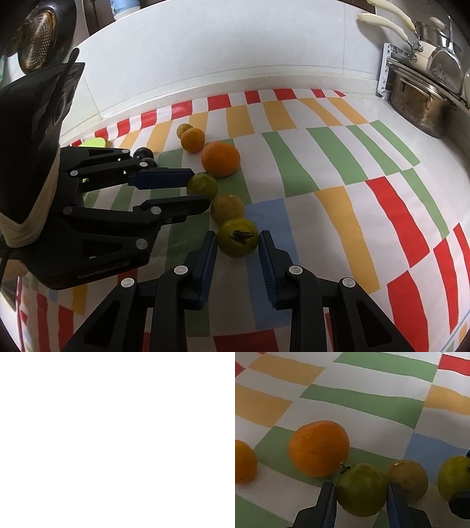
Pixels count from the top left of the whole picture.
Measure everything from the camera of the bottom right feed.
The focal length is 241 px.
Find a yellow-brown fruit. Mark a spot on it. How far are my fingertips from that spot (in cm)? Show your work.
Where the fingertips would meet: at (360, 491), depth ≈ 13.1 cm
Yellow-brown fruit: at (409, 479), depth ≈ 13.3 cm
Ahead = object depth - fingertip depth = 13.3 - 13.1 = 0.2 cm
Right of the fingertips ≈ 2.8 cm
Down from the fingertips ≈ -0.6 cm
Distance = √(ahead² + right² + down²) = √(0.2² + 2.8² + (-0.6)²) = 2.9 cm
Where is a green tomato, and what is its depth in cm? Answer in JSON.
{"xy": [361, 490], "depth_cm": 12.0}
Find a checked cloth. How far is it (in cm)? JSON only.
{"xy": [395, 366], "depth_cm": 25.3}
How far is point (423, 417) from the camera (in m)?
0.197
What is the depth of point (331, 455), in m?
0.147
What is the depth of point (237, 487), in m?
0.159
